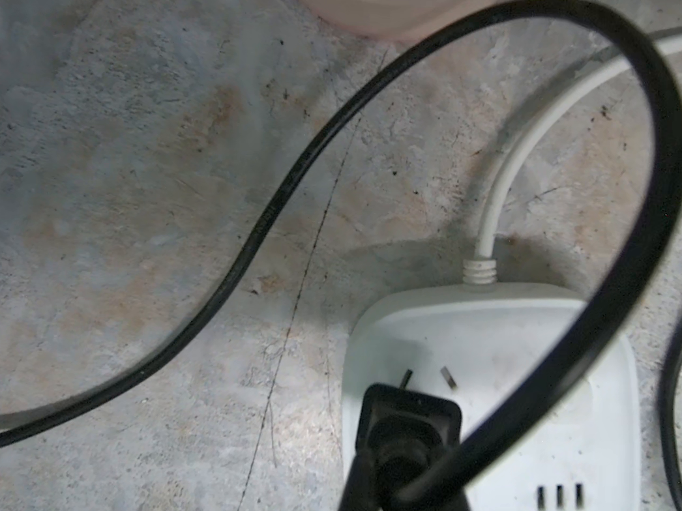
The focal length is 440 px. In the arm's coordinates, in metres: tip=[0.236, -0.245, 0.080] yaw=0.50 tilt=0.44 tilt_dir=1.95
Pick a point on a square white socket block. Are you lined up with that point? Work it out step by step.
Square white socket block: at (470, 338)
Spot straight below the gripper: (395, 386)
Error right in the picture ≈ 0.023 m
Error up in the picture ≈ 0.013 m
Picture right, in the arm's axes = (cos(yaw), sin(yaw)) = (cos(0.50), sin(0.50)) = (0.878, 0.479)
Picture up, in the arm's axes = (-sin(yaw), cos(yaw)) = (-0.479, 0.878)
Move = error right × picture right + error up × picture up = 0.023 × (0.878, 0.479) + 0.013 × (-0.479, 0.878) = (0.014, 0.022) m
New position = tip + move = (0.236, -0.245) + (0.014, 0.022) = (0.250, -0.223) m
Distance to move = √(0.014² + 0.022²) = 0.026 m
Lined up (within 0.02 m)? 0.026 ≥ 0.02, so no
